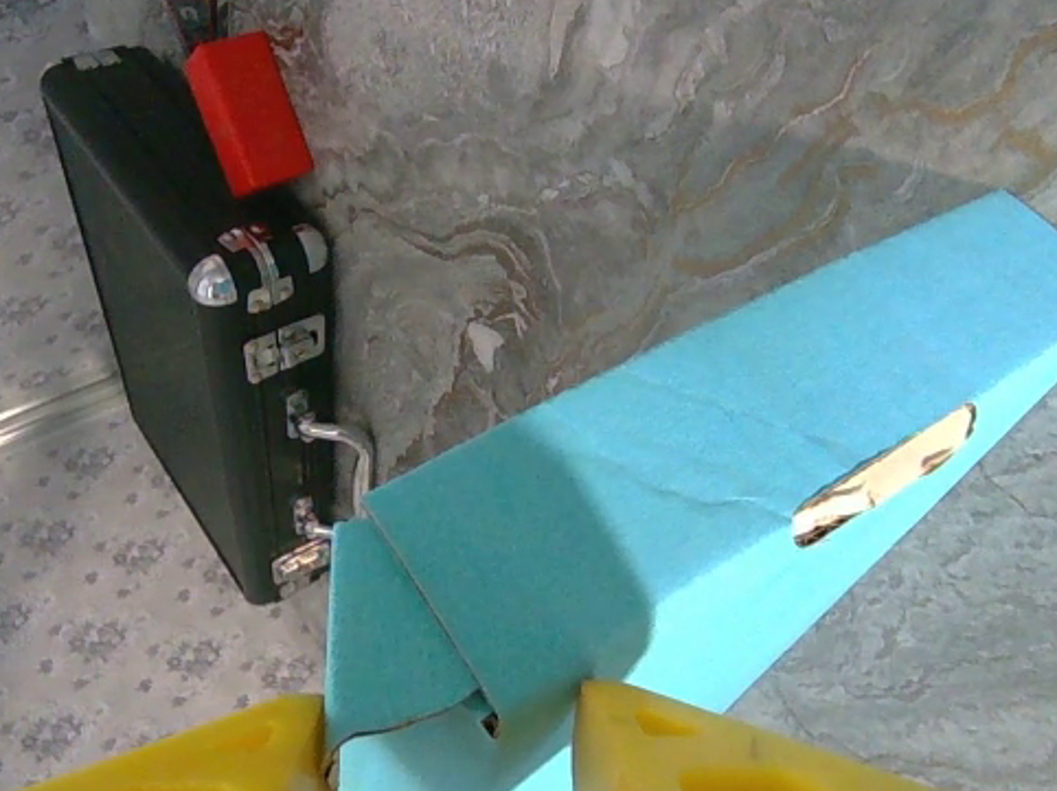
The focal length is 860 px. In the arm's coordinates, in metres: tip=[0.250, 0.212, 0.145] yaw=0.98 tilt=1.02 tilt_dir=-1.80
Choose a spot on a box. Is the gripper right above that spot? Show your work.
Box: pixel (731, 450)
Where the gripper would land: (483, 713)
Gap right in the picture ≈ -0.008 m (measured in the arm's xy plane; from this camera angle, the point appears right of the landing spot)
Gap up in the picture ≈ 0.007 m
Picture right, in the arm's axes = (cos(yaw), sin(yaw)) = (cos(0.98), sin(0.98)) = (0.557, 0.830)
Picture up, in the arm's axes = (-sin(yaw), cos(yaw)) = (-0.830, 0.557)
Move = gap right * picture right + gap up * picture up = -0.008 * (0.557, 0.830) + 0.007 * (-0.830, 0.557) = (-0.010, -0.003) m
Goal = tip + move = (0.250, 0.212) + (-0.010, -0.003) = (0.240, 0.209) m
Length of the move = sqrt((-0.010)^2 + (-0.003)^2) = 0.010 m
Lined up (within 0.02 m)? 0.010 < 0.02, so yes
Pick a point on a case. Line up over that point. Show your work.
Case: pixel (172, 296)
Where the gripper would land: (483, 713)
Gap right in the picture ≈ -0.299 m
Gap up in the picture ≈ -0.136 m (measured in the arm's xy plane; from this camera angle, the point appears above the landing spot)
Picture right, in the arm's axes = (cos(yaw), sin(yaw)) = (cos(0.98), sin(0.98)) = (0.557, 0.830)
Picture up, in the arm's axes = (-sin(yaw), cos(yaw)) = (-0.830, 0.557)
Move = gap right * picture right + gap up * picture up = -0.299 * (0.557, 0.830) + (-0.136) * (-0.830, 0.557) = (-0.054, -0.324) m
Goal = tip + move = (0.250, 0.212) + (-0.054, -0.324) = (0.196, -0.112) m
Length of the move = sqrt((-0.054)^2 + (-0.324)^2) = 0.328 m
Lined up already (within 0.02 m)? 0.328 >= 0.02, so no
